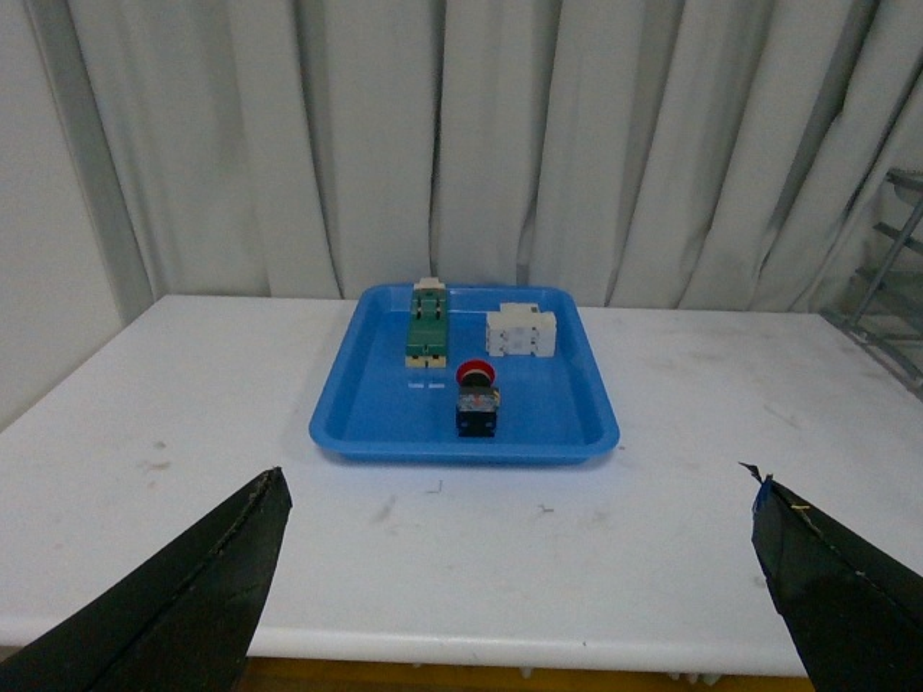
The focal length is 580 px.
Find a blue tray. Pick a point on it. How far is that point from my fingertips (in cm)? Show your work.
Where the fingertips would meet: at (511, 475), depth ≈ 10.2 cm
Blue tray: at (382, 410), depth ≈ 55.3 cm
Ahead = object depth - fingertip depth = 55.3 - 10.2 = 45.1 cm
Right of the fingertips ≈ -8.4 cm
Down from the fingertips ≈ 3.2 cm
Straight-line distance = √(ahead² + right² + down²) = √(45.1² + (-8.4)² + 3.2²) = 46.0 cm
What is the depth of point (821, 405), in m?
0.579
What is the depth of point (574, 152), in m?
0.628
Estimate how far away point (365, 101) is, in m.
0.603
